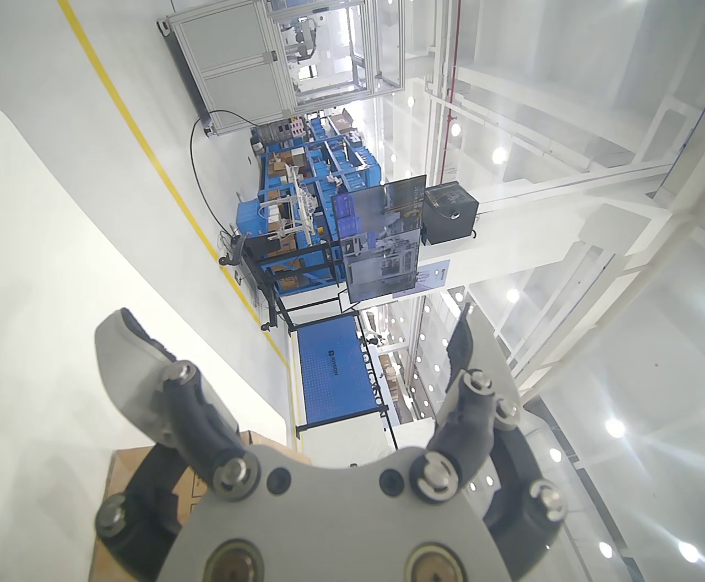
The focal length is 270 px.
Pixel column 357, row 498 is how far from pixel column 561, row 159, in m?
5.52 meters
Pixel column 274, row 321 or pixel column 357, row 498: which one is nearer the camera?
Pixel column 357, row 498
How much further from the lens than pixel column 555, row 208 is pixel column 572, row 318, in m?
0.81 meters
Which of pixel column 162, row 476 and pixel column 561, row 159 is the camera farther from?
Pixel column 561, row 159
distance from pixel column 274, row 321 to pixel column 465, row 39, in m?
5.72 meters
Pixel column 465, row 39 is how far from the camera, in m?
4.26 meters
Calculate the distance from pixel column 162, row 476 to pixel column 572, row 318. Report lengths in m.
5.92 meters
